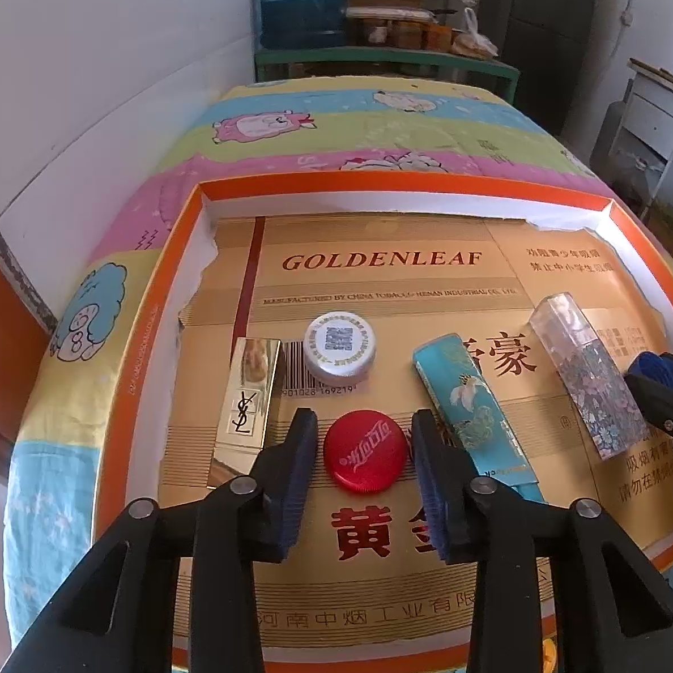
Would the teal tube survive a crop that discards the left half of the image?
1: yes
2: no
1
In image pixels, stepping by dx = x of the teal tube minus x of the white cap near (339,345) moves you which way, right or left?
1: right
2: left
1
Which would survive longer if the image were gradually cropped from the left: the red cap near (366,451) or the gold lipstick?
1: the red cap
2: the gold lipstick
1
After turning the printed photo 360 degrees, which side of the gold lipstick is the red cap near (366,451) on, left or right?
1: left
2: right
2
